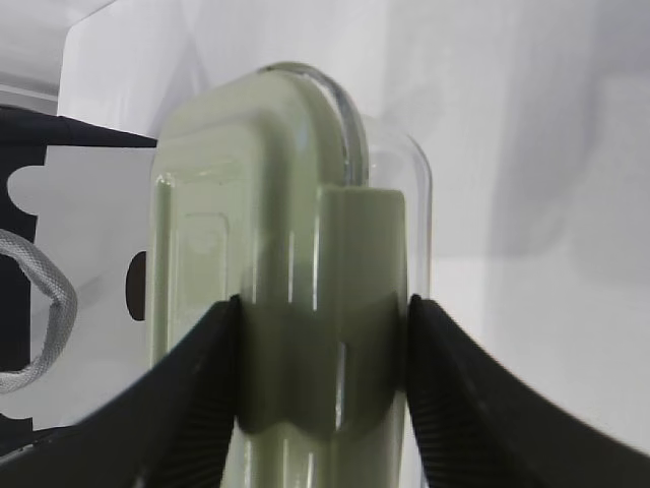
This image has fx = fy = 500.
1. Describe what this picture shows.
Two blurry dark gripper fingers are at a pale green plastic piece with a clear edge beside it, over a whitish surface, with a black object and a grey woven loop at the left.
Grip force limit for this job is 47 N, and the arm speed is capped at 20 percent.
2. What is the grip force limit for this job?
The grip force limit is 47 N.
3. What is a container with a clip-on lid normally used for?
It is normally used for storing things such as food and keeping them sealed in.
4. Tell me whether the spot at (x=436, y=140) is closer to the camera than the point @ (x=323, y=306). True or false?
false
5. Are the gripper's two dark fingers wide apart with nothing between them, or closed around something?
They are closed around a pale green piece.
